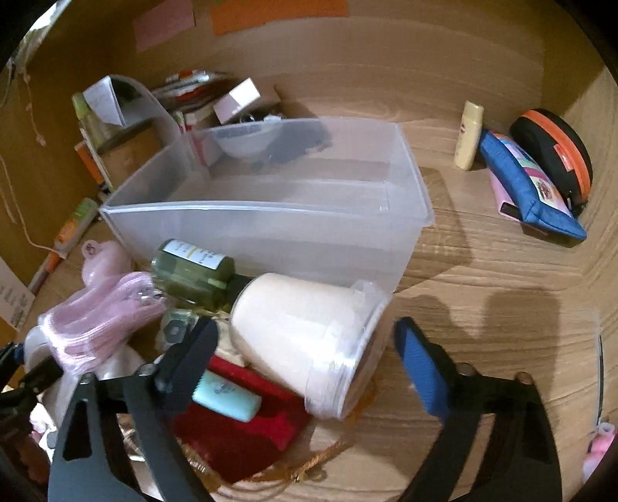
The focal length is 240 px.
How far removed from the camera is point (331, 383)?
0.079 metres

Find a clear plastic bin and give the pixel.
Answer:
(270,201)

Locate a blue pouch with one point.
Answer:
(529, 189)

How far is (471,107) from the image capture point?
20.6 cm

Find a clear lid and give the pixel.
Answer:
[336,367]

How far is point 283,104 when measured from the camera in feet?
1.041

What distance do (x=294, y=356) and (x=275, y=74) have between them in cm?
37.1

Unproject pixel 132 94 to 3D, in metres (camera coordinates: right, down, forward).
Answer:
(-0.225, -0.212, 0.193)

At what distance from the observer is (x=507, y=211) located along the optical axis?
0.657 feet

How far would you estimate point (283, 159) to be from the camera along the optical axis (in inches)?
10.48

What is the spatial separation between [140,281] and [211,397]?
0.381 feet

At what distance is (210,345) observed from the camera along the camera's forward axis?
97 millimetres

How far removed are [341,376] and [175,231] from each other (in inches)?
5.99

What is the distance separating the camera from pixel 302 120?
0.223m

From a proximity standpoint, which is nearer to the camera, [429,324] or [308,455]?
[308,455]

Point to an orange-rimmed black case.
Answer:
(556, 155)

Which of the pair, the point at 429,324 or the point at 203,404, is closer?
the point at 203,404

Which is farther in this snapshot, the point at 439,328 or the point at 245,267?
the point at 245,267

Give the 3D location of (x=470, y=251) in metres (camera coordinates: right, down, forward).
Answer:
(0.151, -0.005, 0.181)

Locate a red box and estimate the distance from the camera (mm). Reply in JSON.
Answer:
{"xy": [240, 425], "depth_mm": 102}

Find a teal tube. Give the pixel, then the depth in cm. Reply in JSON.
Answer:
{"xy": [228, 396], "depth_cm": 10.9}

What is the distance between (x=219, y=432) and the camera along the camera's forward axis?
0.097m

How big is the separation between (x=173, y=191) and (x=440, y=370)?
0.299 metres
